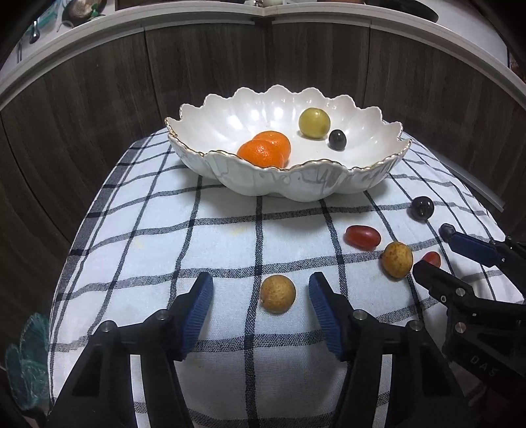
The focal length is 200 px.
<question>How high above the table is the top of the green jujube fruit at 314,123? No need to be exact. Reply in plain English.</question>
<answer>It reaches 52 millimetres.</answer>
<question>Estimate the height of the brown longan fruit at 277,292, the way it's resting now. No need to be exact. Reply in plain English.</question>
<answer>It's 18 millimetres tall.</answer>
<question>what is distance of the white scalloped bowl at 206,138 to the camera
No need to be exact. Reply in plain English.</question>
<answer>Somewhere near 245 millimetres.</answer>
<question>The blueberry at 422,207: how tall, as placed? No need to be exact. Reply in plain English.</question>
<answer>Its top is 25 millimetres up.</answer>
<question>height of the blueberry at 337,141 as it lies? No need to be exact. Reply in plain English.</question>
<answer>It stands 32 millimetres high.</answer>
